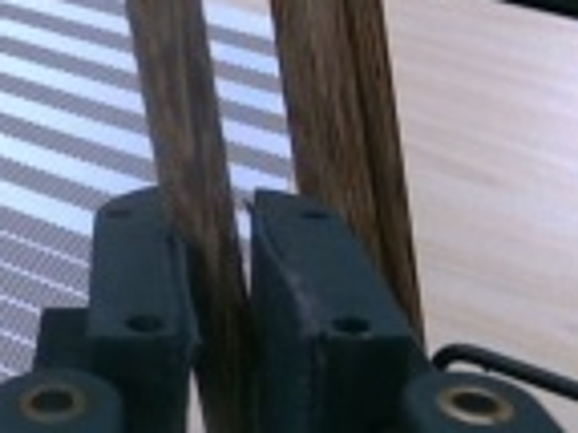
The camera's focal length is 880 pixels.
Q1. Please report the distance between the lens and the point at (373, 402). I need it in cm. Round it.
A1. 8

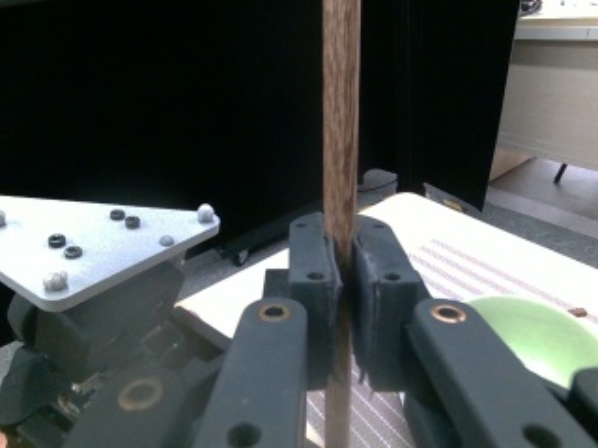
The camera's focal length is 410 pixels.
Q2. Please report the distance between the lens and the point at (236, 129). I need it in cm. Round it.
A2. 135

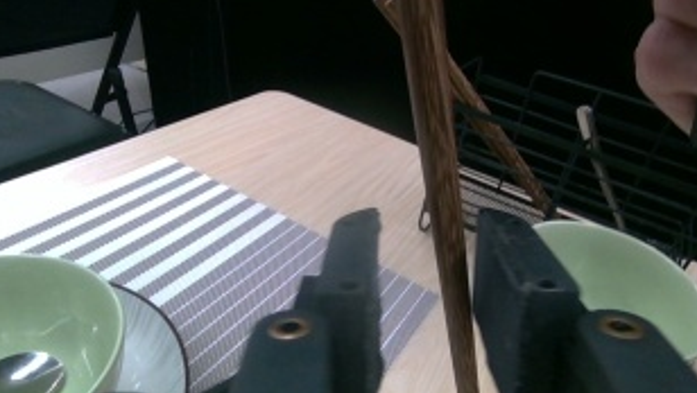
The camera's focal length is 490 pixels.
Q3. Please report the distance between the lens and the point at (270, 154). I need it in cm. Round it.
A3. 53

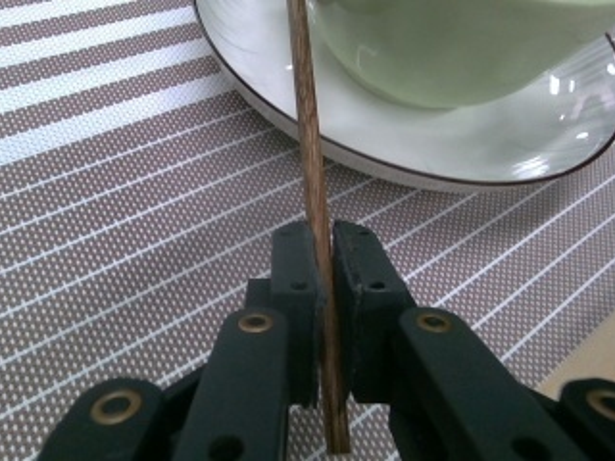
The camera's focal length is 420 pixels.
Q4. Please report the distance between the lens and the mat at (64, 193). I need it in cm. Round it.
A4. 13

